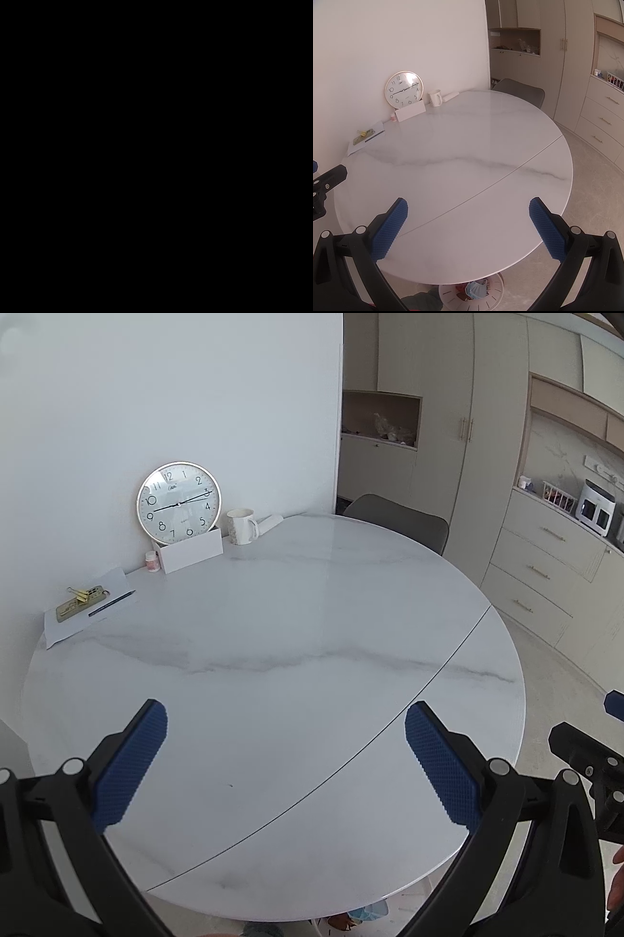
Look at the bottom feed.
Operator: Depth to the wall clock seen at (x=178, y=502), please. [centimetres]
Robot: approximately 73.2 cm
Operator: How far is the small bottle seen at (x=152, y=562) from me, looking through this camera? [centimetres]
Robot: approximately 71.0 cm
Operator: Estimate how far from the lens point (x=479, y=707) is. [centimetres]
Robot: approximately 48.4 cm
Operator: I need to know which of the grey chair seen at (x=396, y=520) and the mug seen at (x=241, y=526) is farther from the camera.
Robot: the grey chair
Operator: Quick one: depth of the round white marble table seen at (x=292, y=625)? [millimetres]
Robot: approximately 628 mm
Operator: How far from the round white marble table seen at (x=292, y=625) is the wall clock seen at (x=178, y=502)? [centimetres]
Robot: approximately 49.4 cm
